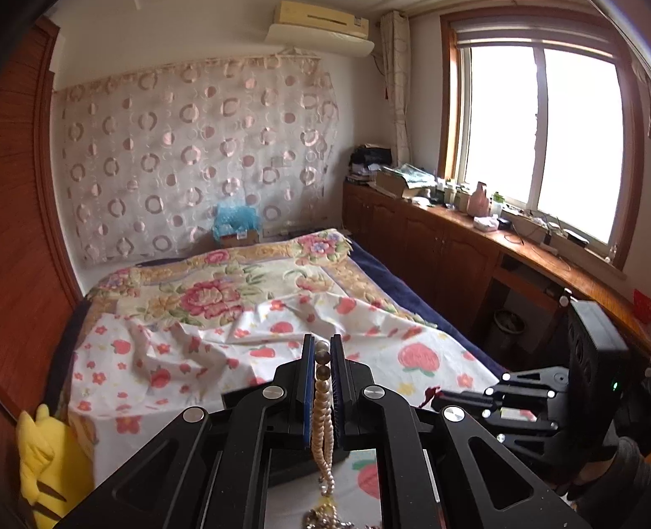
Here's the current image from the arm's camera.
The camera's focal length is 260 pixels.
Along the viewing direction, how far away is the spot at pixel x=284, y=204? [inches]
82.2 in
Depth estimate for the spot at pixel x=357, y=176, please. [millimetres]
2165 mm
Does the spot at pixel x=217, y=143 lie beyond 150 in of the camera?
no
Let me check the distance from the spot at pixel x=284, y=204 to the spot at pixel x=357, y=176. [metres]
0.685 m
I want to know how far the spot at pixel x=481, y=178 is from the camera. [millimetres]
1643 mm
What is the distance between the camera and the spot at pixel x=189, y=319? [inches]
34.2 in
